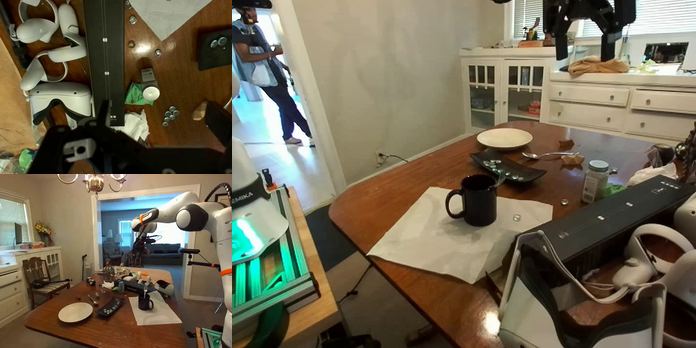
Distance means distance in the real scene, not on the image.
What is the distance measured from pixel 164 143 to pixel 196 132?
123mm

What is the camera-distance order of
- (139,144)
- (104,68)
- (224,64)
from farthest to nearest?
(224,64)
(104,68)
(139,144)

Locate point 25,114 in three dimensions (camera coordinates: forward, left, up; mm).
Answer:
(603, 299, -91)

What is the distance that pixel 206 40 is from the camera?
17.37 inches

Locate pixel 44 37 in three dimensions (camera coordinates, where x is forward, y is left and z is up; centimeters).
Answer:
(42.5, 16.7, 11.8)

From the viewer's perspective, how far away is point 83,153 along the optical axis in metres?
0.12

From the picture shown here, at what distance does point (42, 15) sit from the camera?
44.5cm

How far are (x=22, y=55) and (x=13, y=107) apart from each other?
0.21 meters

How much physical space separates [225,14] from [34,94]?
0.52m

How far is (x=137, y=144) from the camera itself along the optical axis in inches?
3.49

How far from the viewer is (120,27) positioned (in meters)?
0.39

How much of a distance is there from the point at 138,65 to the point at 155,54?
5.8 centimetres

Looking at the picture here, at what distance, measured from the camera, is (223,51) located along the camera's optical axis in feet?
1.51

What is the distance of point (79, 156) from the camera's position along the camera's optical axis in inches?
4.59

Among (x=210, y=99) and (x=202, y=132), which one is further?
(x=202, y=132)

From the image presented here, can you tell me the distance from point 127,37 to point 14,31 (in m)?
0.26

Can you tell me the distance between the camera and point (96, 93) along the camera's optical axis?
1.585ft

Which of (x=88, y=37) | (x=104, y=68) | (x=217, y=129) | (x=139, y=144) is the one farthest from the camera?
(x=104, y=68)

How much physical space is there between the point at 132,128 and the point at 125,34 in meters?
0.31

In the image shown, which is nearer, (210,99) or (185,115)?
(210,99)

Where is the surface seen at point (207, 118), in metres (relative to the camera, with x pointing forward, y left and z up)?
(0.151, -0.080, -0.027)

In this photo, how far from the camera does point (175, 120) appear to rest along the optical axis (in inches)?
24.03

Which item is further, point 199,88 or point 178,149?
point 199,88
